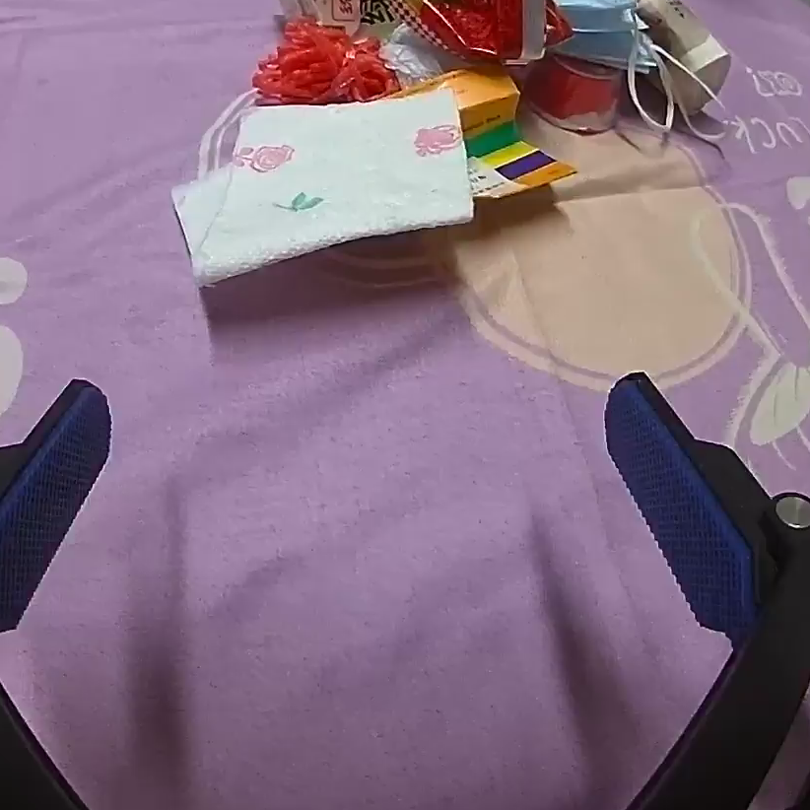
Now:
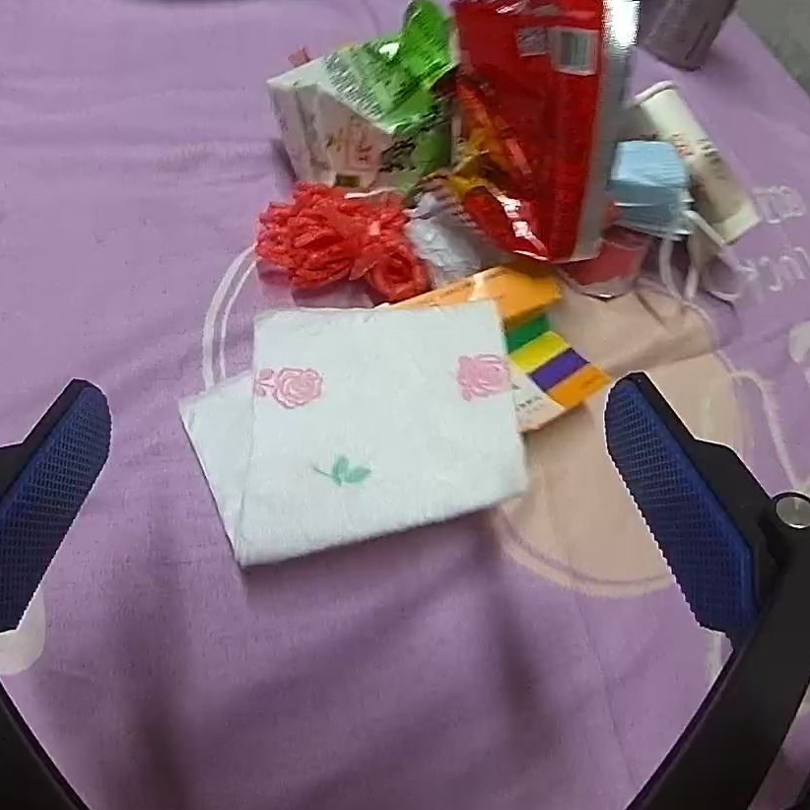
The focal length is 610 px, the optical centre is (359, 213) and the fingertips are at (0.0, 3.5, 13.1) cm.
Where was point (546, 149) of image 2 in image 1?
out of view
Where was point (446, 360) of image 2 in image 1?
[406, 132]
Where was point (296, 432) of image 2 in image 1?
[264, 185]
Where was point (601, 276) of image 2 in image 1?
[575, 109]
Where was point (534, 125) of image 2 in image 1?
out of view
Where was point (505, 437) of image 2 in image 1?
[453, 176]
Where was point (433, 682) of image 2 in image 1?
[396, 455]
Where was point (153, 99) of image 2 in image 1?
out of view
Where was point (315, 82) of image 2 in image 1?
out of view
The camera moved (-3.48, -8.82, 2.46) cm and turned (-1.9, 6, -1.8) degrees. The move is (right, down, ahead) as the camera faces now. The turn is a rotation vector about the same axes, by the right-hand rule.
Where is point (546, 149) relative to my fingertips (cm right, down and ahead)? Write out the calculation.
Match in image 1: out of view, so can't triangulate
Depth ≈ 20.8 cm
Right of the camera ≈ 6.6 cm
Down from the camera ≈ -2.3 cm
From the fingertips = (right, down, depth) − fingertips = (6.6, -2.3, 20.8) − (0.0, 3.5, 13.1) = (6.6, -5.8, 7.7) cm
Between the fingers? no
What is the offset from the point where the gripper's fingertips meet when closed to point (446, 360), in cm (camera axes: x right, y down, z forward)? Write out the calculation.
Match in image 1: (406, 132)
Lens distortion: small
Corrected for the turn = (406, 132) rotated by (1.9, -6, 1.8) degrees = (345, 112)
Parallax in y = 112 − 360 = -248 px
Pixels from centre = 112 − 213 = -101 px
Depth = (focal length × move down − pixels from centre × move ahead) ÷ parallax = (610 × (-8.82) − (-101) × 2.46) ÷ (-248) = (-5380.2 − (-248.46)) ÷ (-248) = -5131.74 ÷ (-248) = 20.7 cm
Right of the camera ≈ 3.1 cm
Down from the camera ≈ 5.1 cm
From the fingertips = (right, down, depth) − fingertips = (3.1, 5.1, 20.7) − (0.0, 3.5, 13.1) = (3.1, 1.6, 7.6) cm
Between the fingers? no
